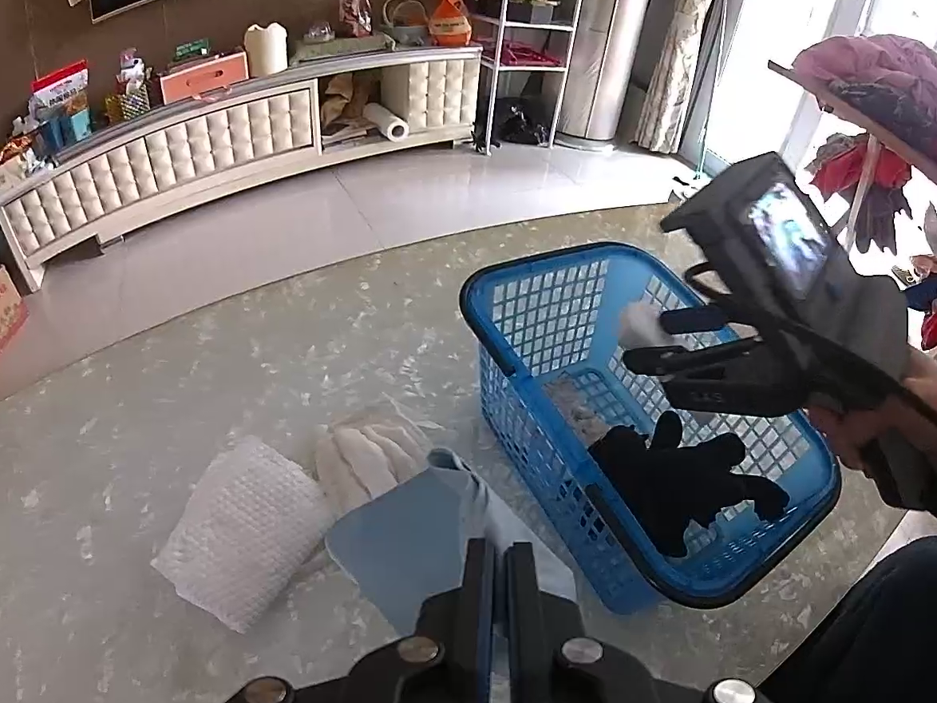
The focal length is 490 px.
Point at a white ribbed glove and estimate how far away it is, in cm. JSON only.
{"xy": [371, 456], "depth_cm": 35.8}
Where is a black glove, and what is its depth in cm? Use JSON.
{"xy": [690, 480], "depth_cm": 31.5}
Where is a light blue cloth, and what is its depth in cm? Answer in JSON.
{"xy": [403, 537], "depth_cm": 12.6}
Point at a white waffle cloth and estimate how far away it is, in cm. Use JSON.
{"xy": [243, 528], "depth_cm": 29.8}
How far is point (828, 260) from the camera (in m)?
0.184
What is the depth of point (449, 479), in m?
0.133
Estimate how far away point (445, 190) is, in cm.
144.1
